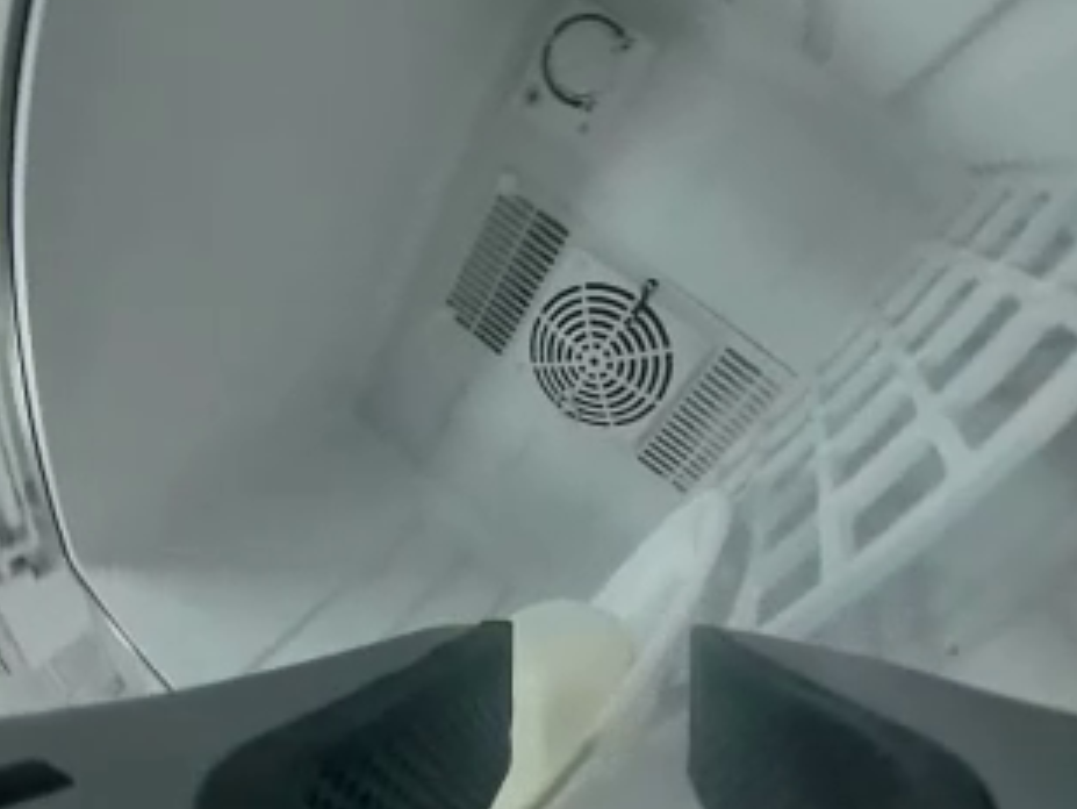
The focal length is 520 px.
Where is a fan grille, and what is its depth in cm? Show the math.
Location: (601, 339)
Edges: (583, 282), (620, 427)
Span in pixels = √((620 − 583)² + (427 − 282)²) = 150 px
Real span ≈ 8.1 cm
Depth = focal length × real span ÷ span in pixels = 520 × 8.1 ÷ 150 = 28.1 cm
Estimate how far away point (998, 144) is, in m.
0.129
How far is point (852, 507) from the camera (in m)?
0.114
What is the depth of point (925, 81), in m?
0.129
